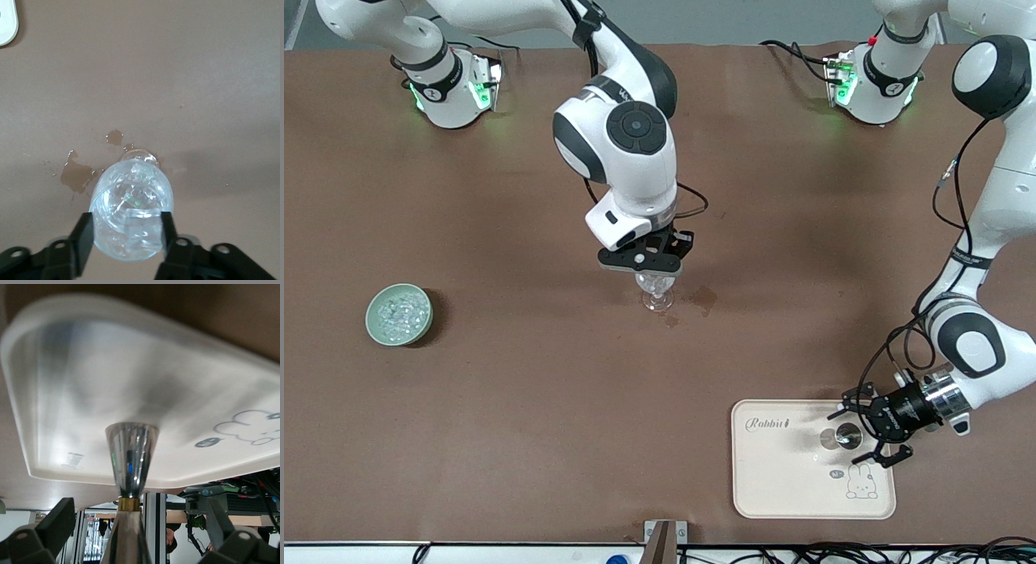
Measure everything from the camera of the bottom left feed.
distance from fingertips to the jigger seen at (131,459) = 4 cm.
